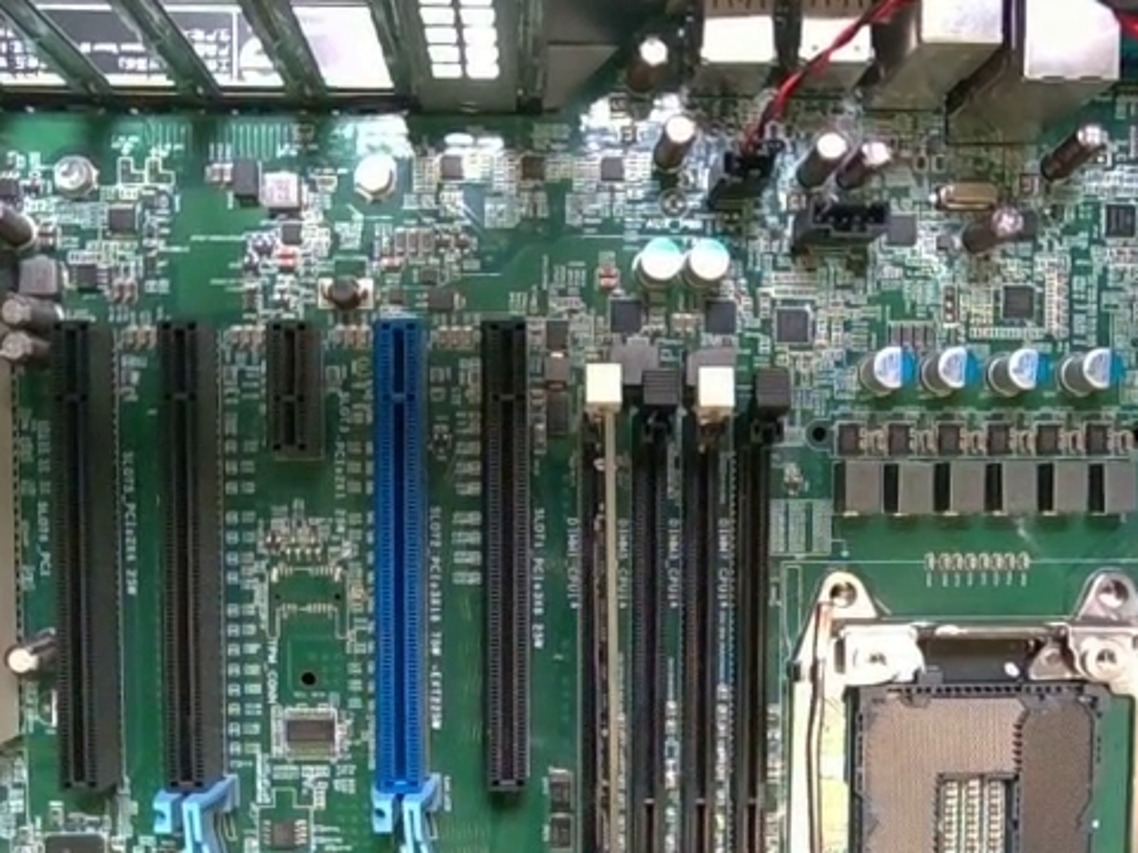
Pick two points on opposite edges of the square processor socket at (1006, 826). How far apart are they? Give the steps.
Physical span: about 4.9 cm
Edge pixels: (856, 826), (1089, 826)
Span in the image = 1089 - 856 = 233 px
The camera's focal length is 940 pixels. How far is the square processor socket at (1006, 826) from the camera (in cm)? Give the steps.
Depth = focal length * physical span / span in the image = 940 * 4.9 / 233 = 19.8 cm
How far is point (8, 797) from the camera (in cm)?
18.7
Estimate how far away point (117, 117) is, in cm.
18.4
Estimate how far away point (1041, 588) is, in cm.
19.1
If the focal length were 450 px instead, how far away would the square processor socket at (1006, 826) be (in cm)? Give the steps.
Depth = focal length * physical span / span in the image = 450 * 4.9 / 233 = 9.5 cm
